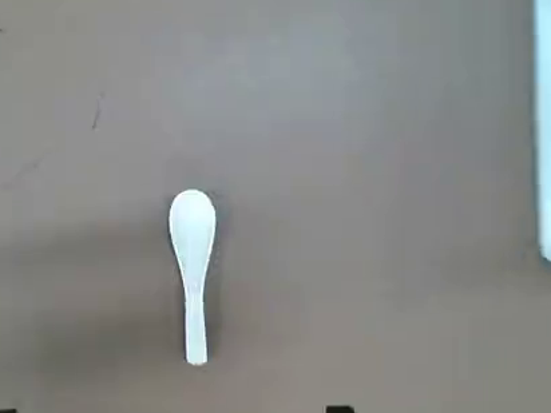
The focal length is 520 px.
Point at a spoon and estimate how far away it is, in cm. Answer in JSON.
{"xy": [191, 213], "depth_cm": 39.8}
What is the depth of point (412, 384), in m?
0.42
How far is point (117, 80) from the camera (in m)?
0.40
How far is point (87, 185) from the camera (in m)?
0.41
